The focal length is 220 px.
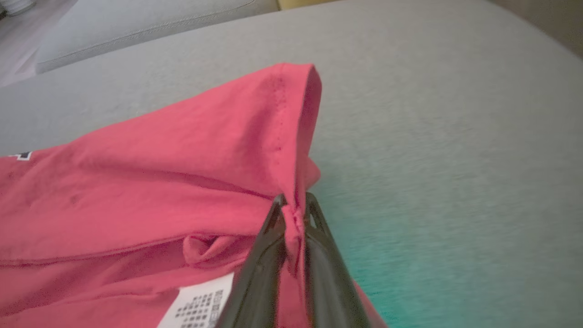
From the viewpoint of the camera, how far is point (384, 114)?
0.557ft

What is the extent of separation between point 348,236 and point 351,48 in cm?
18.8

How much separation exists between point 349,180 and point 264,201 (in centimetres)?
6.0

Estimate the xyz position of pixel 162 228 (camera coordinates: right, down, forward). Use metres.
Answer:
(-0.068, 0.024, 0.117)

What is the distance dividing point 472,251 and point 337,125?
113 mm

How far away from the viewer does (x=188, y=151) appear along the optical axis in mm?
119

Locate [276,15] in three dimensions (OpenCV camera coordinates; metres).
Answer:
(-0.020, -0.214, 0.284)

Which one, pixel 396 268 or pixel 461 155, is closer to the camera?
pixel 396 268

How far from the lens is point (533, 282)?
0.106m

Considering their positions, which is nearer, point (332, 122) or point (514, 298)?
point (514, 298)

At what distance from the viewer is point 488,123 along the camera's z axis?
15.8 cm

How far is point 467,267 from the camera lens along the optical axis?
0.115 metres

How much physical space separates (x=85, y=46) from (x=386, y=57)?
582 mm

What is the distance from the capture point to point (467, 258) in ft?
0.383

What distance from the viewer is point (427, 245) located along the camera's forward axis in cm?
12.2

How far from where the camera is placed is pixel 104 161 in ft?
0.443

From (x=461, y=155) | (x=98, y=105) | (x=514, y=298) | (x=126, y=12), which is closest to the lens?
(x=514, y=298)
